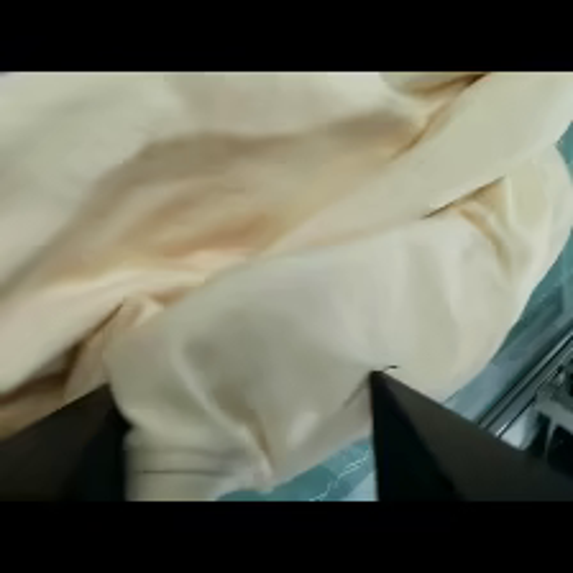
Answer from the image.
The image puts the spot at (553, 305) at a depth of 0.51 metres.
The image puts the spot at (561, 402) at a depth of 0.54 metres.
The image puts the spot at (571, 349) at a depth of 0.56 metres.
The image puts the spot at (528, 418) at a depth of 0.54 metres.
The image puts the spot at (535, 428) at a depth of 0.57 metres.
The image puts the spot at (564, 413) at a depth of 0.54 metres.
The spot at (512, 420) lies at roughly 0.51 metres from the camera.
